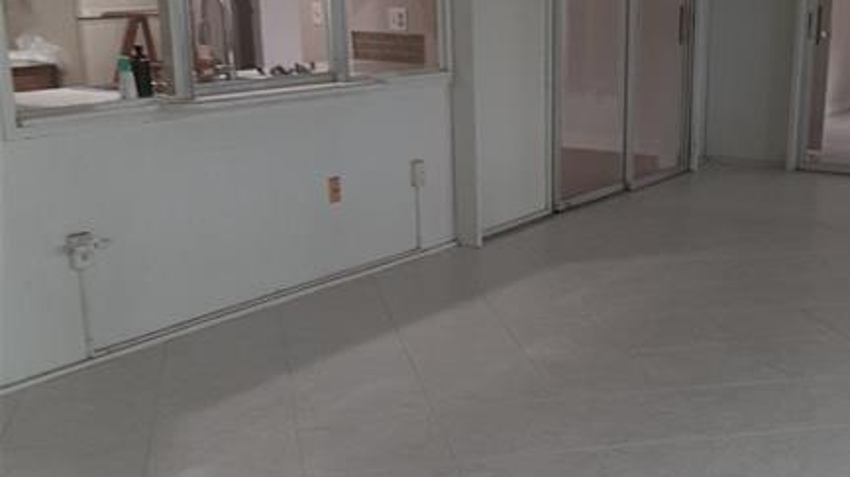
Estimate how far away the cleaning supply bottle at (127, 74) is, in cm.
424.5
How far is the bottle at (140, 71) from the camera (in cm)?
428.8
